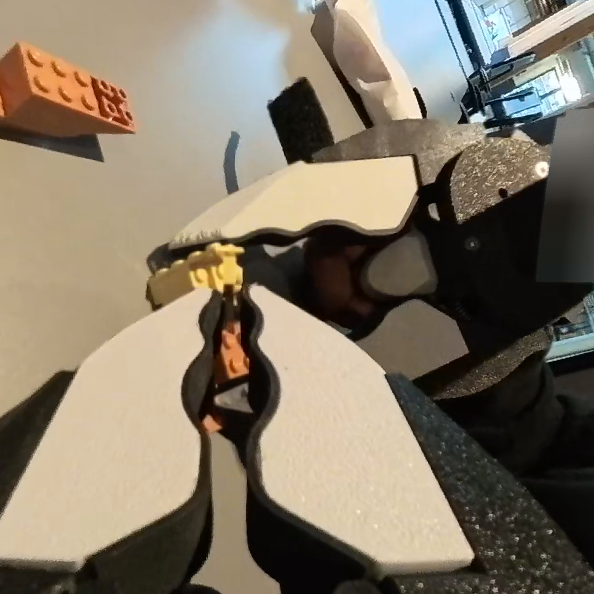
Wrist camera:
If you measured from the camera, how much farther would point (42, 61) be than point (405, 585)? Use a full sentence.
The camera's distance to point (42, 61) is greater than its distance to point (405, 585) by 7.6 cm.
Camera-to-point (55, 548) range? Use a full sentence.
Along the camera's viewing axis, point (55, 548) is 5.8 cm out.
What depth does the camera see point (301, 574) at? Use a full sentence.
Point (301, 574) appears at a camera distance of 6.8 cm.
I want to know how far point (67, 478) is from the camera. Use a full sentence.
The image puts point (67, 478) at a depth of 6.7 cm.
